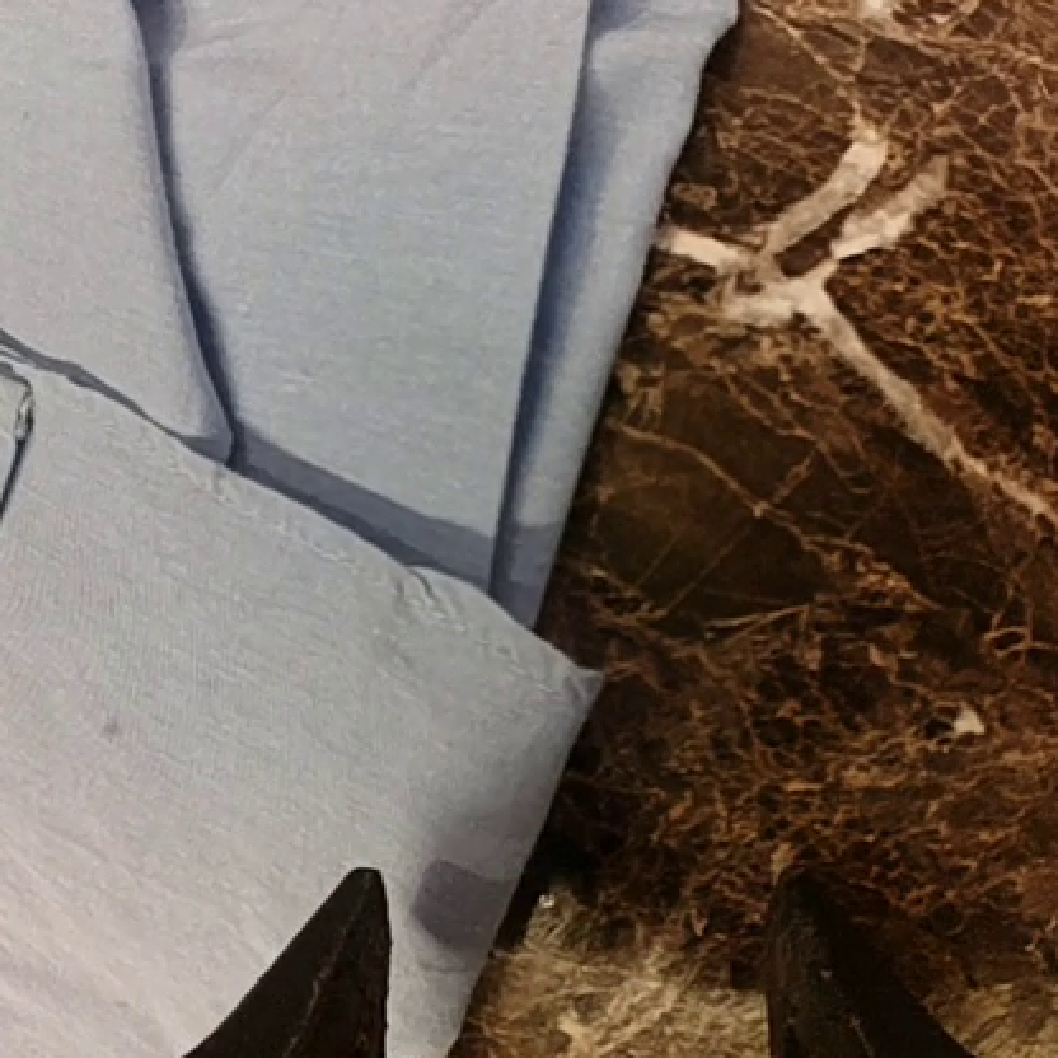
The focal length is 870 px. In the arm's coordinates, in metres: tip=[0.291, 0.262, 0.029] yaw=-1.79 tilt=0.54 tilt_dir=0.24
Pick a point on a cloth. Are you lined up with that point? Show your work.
Cloth: pixel (181, 425)
Where the gripper would land: (612, 853)
Offset right in the picture ≈ -0.063 m
Offset up in the picture ≈ 0.060 m
Picture right, in the arm's axes = (cos(yaw), sin(yaw)) = (cos(-1.79), sin(-1.79)) = (-0.217, -0.976)
Picture up, in the arm's axes = (-sin(yaw), cos(yaw)) = (0.976, -0.217)
Move = offset right × picture right + offset up × picture up = -0.063 × (-0.217, -0.976) + 0.060 × (0.976, -0.217) = (0.072, 0.048) m
Goal = tip + move = (0.291, 0.262) + (0.072, 0.048) = (0.363, 0.310) m
Distance to move = √(0.072² + 0.048²) = 0.087 m
Lined up (within 0.02 m)? 0.087 ≥ 0.02, so no
